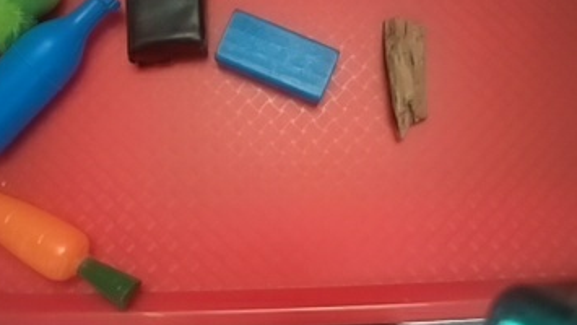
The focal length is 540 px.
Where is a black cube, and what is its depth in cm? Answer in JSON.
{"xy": [164, 12], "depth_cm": 27.8}
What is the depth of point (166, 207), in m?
0.291
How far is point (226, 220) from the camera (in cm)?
29.0
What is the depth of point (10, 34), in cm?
27.5
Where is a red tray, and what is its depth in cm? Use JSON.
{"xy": [285, 251], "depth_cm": 28.8}
